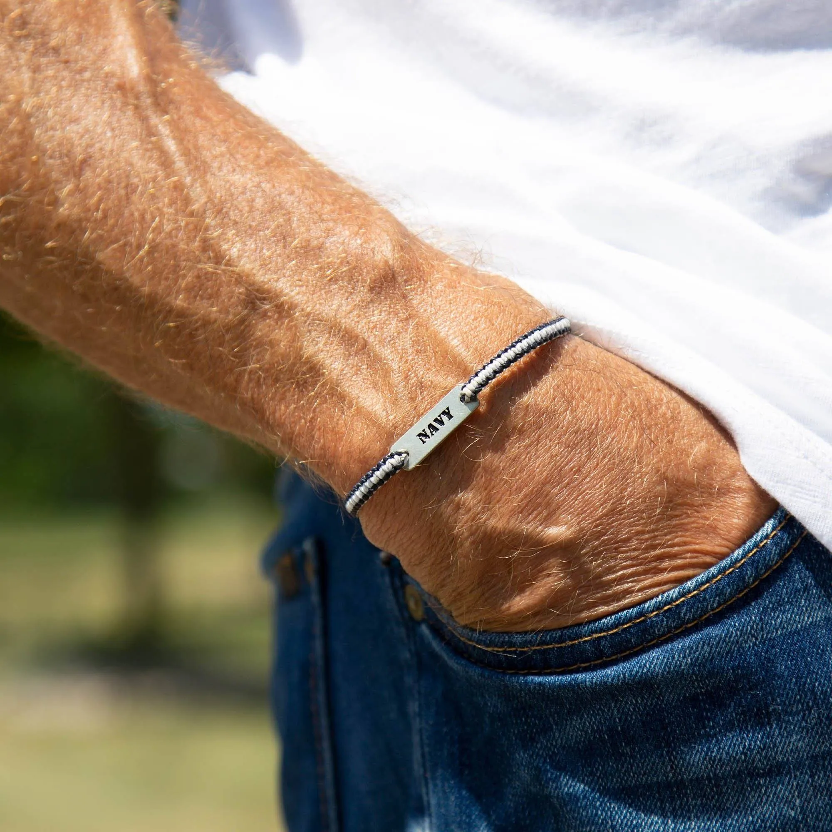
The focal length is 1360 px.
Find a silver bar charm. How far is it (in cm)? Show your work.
Location: (434, 427)
Opposite edges: (404, 463), (475, 398)
Apparent size = sqrt((475 - 404)**2 + (463 - 398)**2) = 96 px
Physical size ~ 2.4 cm
Depth = focal length * physical size / apparent size = 1360 * 2.4 / 96 = 34.0 cm
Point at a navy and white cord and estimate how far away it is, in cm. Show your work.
Location: (448, 414)
Opposite edges: (345, 506), (565, 318)
Apparent size = sqrt((565 - 345)**2 + (506 - 318)**2) = 289 px
Physical size ~ 7.1 cm
Depth = focal length * physical size / apparent size = 1360 * 7.1 / 289 = 33.4 cm
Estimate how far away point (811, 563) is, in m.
0.34
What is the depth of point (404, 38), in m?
0.37
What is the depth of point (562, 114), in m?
0.36
